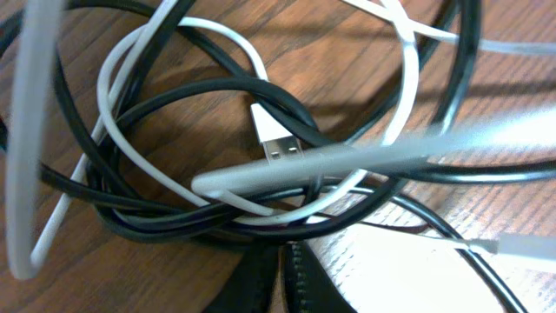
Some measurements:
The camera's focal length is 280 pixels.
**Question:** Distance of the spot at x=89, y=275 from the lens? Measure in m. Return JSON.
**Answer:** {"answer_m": 0.104}

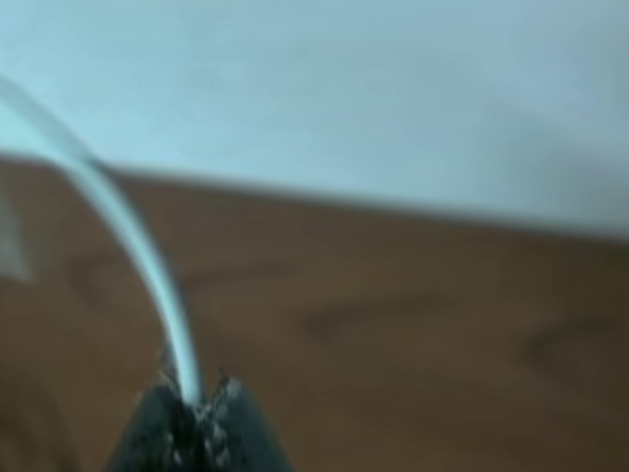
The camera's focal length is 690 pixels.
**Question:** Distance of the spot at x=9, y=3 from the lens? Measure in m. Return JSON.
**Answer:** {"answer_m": 0.439}

